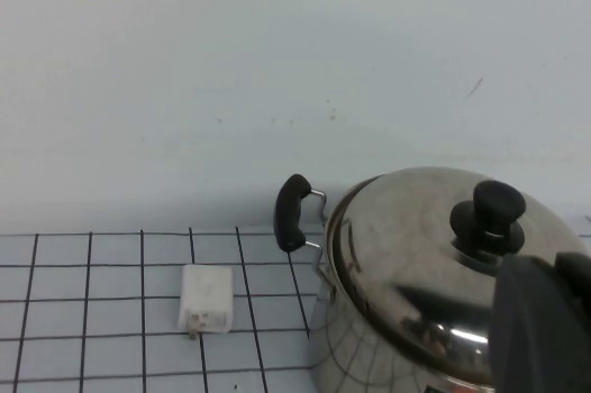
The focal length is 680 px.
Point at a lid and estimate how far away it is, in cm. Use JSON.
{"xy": [420, 238], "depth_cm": 48.6}
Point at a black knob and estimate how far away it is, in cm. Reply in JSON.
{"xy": [498, 202], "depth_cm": 46.9}
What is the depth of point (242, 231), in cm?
71.4
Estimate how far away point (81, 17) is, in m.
0.556
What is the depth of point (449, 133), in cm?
70.6
